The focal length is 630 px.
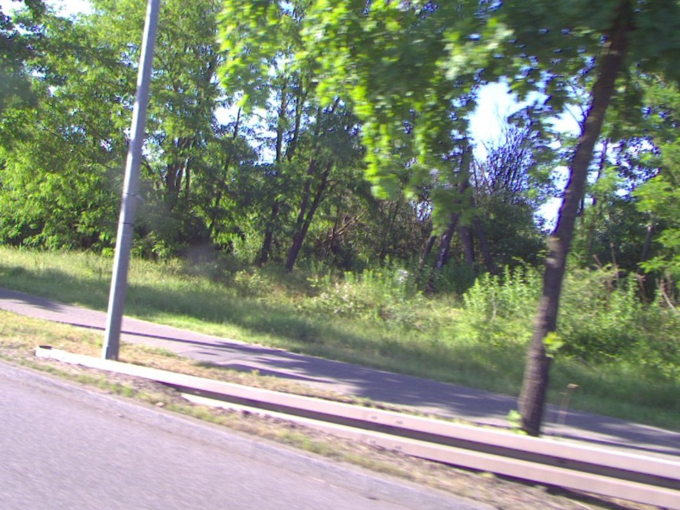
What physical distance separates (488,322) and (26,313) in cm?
868

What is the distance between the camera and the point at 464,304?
55.1 ft

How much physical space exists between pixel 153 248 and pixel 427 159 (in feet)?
52.1

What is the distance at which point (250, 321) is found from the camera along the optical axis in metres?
12.3

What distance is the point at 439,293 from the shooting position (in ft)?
58.4

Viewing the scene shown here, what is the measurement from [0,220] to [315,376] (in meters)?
21.9

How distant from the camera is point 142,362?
24.9 ft

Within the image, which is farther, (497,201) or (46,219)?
(497,201)

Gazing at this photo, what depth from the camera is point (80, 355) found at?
7.61m

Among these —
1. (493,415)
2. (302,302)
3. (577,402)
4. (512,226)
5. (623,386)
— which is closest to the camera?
(493,415)

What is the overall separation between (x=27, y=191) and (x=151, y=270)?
6504mm

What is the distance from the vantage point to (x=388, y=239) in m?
29.5

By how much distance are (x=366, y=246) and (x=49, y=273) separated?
19.0 m

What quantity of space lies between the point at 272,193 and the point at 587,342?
10.8 meters

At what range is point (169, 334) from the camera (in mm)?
10474

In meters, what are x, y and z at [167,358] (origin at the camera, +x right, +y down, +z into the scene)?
(-2.30, 1.32, 8.19)

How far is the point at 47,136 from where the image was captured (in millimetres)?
19617

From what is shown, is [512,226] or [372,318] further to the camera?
[512,226]

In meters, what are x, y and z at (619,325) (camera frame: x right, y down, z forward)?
(5.72, 1.41, 13.74)

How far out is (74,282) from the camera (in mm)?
15284

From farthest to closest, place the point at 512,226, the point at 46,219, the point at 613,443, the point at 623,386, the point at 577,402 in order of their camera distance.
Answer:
the point at 512,226 → the point at 46,219 → the point at 623,386 → the point at 577,402 → the point at 613,443

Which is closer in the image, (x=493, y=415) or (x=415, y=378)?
(x=493, y=415)

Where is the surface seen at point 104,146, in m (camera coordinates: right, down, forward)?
(-8.74, -3.87, 22.70)
